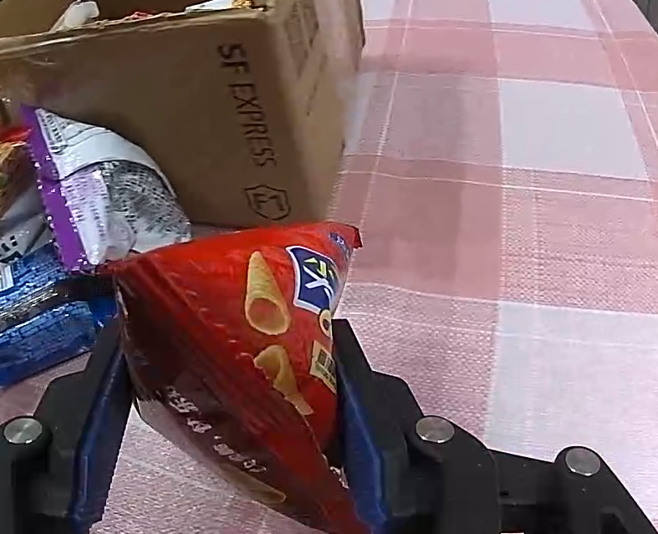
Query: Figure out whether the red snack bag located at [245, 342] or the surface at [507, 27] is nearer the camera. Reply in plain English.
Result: Should be the red snack bag located at [245, 342].
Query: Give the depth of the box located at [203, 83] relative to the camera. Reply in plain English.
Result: That's 183 mm.
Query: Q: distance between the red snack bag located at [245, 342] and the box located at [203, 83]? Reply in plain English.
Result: They're about 130 mm apart.
